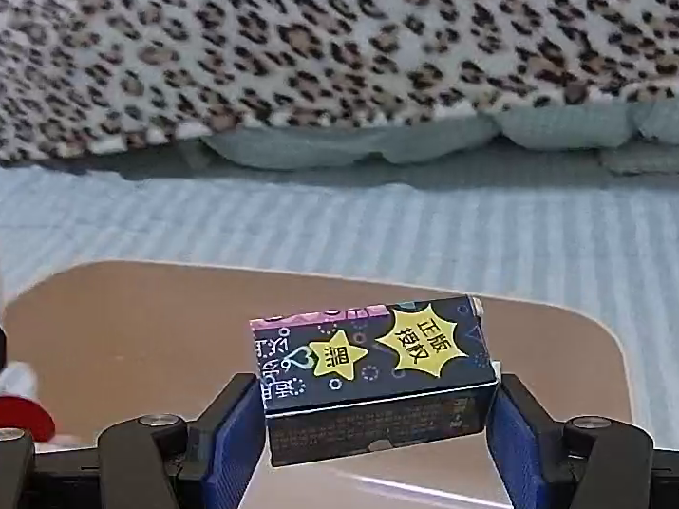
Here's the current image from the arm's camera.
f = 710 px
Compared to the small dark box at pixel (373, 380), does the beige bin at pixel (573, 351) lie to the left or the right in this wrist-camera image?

right

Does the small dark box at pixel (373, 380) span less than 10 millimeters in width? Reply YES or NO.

NO

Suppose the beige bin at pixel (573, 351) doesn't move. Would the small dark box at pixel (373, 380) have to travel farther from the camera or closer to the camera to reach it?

farther

